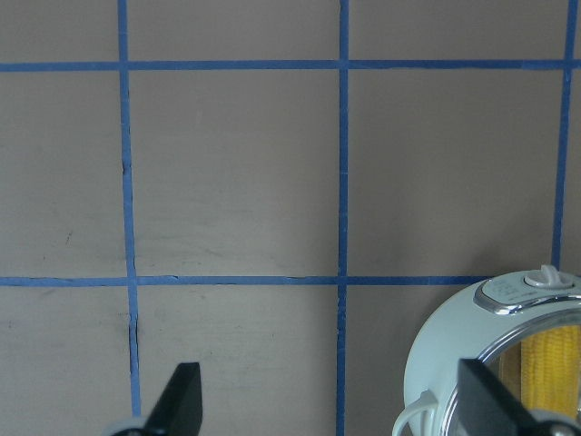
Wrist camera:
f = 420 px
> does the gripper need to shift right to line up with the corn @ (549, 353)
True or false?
True.
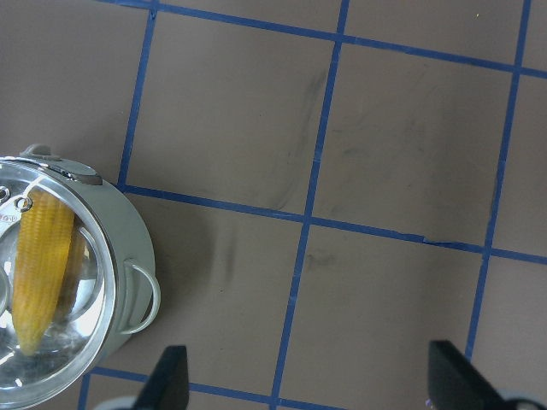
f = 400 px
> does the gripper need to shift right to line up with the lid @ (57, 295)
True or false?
False.
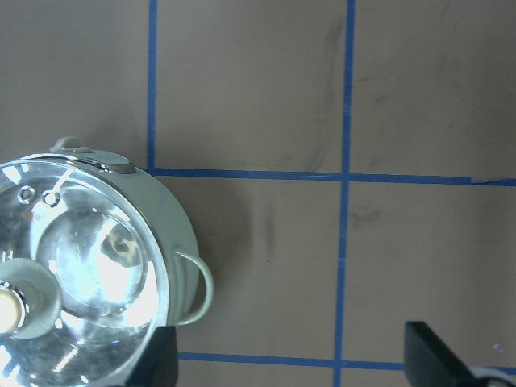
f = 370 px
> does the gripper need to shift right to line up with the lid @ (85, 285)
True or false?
False.
